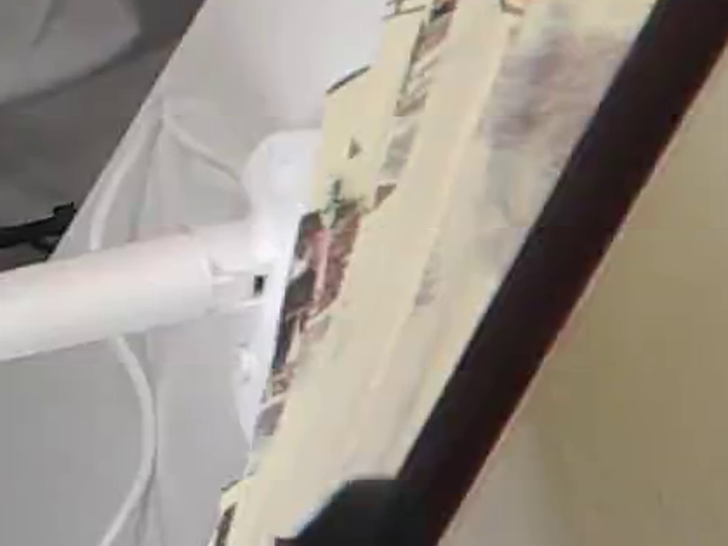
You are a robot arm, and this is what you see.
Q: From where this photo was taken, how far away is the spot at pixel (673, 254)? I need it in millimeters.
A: 421 millimeters.
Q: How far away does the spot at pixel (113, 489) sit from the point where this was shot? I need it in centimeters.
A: 92.4 centimeters.
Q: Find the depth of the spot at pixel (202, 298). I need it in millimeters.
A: 608 millimeters.
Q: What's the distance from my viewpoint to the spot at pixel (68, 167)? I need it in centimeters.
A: 255.1 centimeters.
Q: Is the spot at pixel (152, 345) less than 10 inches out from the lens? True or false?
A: False.
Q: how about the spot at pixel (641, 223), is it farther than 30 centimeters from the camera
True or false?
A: True.
